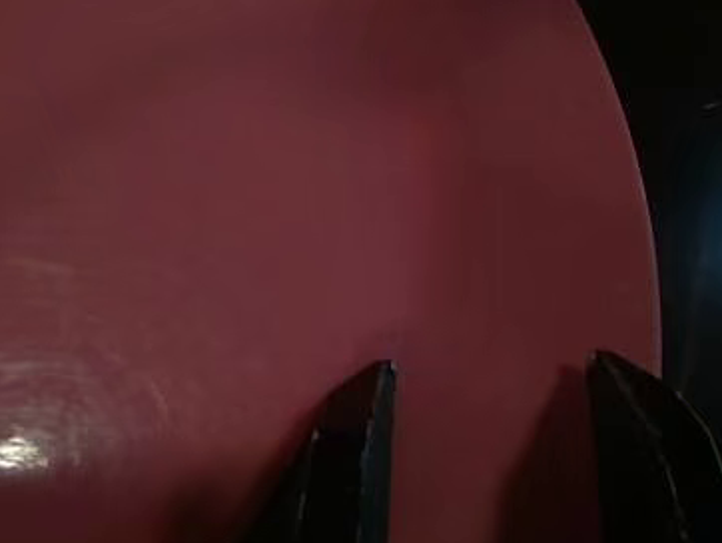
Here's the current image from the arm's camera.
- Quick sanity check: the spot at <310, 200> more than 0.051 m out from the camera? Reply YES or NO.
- YES
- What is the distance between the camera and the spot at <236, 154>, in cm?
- It's 11.5 cm away.
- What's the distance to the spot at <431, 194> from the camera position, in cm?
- The camera is 11.7 cm from the spot at <431, 194>.
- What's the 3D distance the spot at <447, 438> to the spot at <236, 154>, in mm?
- 48 mm
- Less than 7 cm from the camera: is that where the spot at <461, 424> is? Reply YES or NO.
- NO
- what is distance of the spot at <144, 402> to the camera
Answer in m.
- Estimated at 0.104 m.
